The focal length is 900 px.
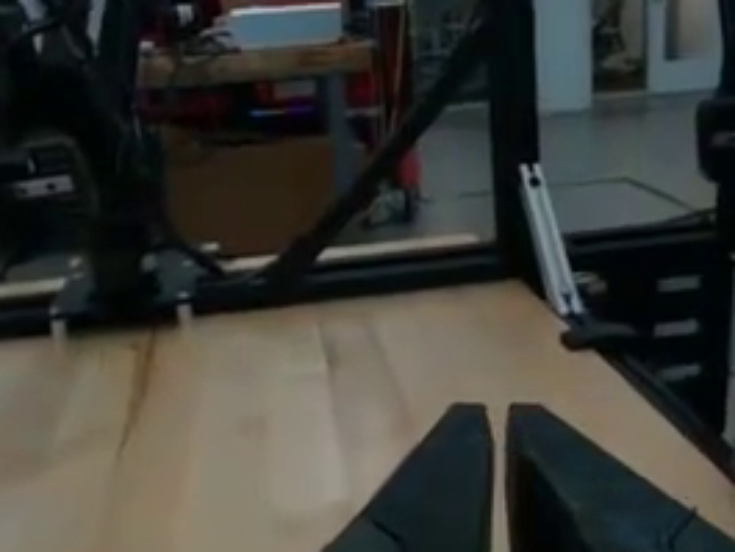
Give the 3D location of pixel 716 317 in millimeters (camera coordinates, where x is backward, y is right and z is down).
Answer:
(-876, 351, 42)

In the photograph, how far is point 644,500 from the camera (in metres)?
0.077

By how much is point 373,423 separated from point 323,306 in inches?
9.98

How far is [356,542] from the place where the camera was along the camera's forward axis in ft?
0.229

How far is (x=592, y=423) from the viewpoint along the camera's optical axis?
552 millimetres

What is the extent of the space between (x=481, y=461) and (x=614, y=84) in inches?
235.06

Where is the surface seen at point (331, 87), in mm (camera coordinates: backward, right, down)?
(-2524, -95, -524)

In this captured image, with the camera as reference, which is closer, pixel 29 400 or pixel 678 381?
pixel 29 400

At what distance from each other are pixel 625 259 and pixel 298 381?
14.67 inches

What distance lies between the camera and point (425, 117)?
801 millimetres

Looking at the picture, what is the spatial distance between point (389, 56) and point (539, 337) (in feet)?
11.330

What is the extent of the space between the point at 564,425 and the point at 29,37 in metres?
0.622

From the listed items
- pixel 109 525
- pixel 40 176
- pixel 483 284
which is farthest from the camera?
pixel 483 284

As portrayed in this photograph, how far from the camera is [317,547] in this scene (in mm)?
448

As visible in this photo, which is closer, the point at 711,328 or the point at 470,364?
the point at 470,364

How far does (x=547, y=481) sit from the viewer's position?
83 mm

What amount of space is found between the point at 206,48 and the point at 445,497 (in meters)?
2.480

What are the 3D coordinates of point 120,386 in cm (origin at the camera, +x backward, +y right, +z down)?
(-67.5, -18.1, 8.2)

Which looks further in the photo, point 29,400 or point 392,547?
point 29,400

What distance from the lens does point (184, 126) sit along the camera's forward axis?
8.670 feet

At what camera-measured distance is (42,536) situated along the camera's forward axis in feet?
1.586

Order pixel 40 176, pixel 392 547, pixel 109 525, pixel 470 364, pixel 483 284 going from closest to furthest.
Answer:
pixel 392 547 < pixel 109 525 < pixel 40 176 < pixel 470 364 < pixel 483 284

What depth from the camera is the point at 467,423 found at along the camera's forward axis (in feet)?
0.319
